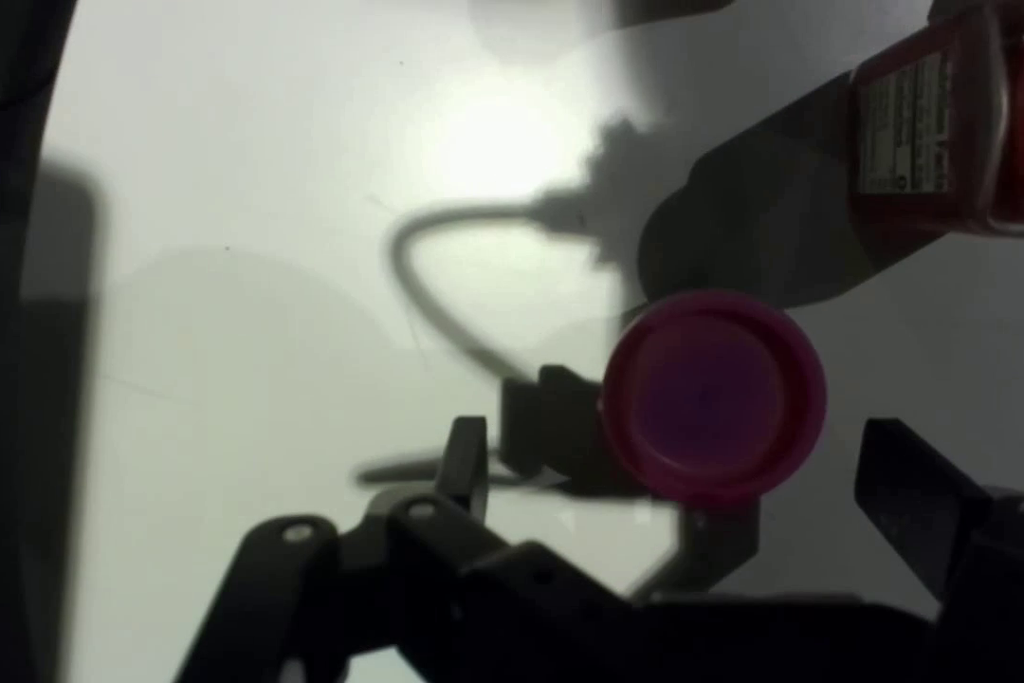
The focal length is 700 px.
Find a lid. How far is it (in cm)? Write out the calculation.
Pixel: (716, 395)
Endpoints: (613, 355), (813, 446)
Size in the image = sqrt((813 - 613)**2 + (446 - 355)**2) = 220 px
Real size ~ 5.0 cm
Depth = focal length * real size / size in the image = 700 * 5.0 / 220 = 15.9 cm
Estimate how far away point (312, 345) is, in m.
0.23
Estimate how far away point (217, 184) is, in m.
0.22
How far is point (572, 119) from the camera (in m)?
0.20
